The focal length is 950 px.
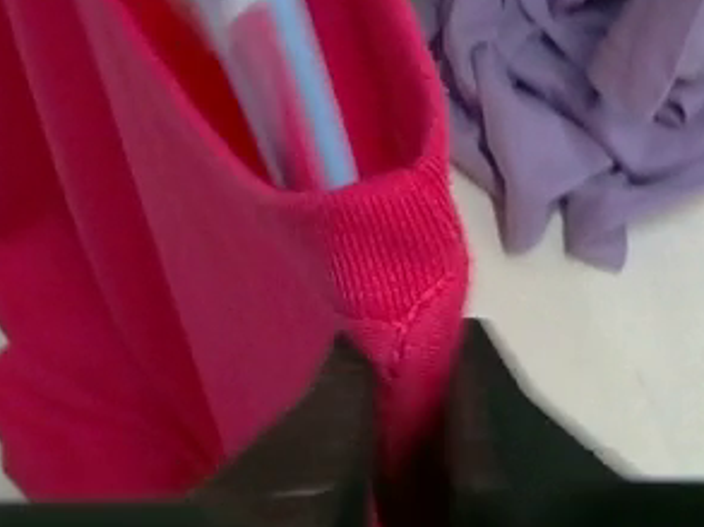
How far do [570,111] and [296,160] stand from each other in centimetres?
40.5

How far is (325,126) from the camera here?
0.13m

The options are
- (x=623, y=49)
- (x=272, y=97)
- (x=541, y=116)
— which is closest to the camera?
(x=272, y=97)

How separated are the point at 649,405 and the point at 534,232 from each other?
107mm

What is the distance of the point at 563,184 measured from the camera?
0.49 m

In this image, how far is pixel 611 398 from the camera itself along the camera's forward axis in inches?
19.01

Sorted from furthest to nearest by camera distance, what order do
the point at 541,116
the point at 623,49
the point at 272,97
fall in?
the point at 541,116, the point at 623,49, the point at 272,97

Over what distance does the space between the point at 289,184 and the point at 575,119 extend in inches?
15.94

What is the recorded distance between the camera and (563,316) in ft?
1.64

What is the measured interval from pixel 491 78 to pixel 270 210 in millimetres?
392

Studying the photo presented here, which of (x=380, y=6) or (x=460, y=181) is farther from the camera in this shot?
(x=460, y=181)

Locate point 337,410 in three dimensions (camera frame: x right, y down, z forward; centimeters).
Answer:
(-0.1, 1.6, 10.9)

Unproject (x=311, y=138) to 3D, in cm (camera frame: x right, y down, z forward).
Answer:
(-0.5, -1.7, 12.9)

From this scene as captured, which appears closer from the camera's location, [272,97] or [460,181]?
[272,97]

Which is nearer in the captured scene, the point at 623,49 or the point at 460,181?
the point at 623,49

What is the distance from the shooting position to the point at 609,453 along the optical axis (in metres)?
0.47

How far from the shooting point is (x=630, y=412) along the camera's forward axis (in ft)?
1.58

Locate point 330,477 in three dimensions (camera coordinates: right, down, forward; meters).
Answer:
(-0.002, 0.020, 0.089)

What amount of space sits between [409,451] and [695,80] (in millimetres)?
429

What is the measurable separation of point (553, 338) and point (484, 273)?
1.97 inches

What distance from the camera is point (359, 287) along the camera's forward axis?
0.12 metres

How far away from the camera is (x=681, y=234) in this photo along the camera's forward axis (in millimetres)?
532

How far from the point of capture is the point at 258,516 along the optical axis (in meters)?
0.08
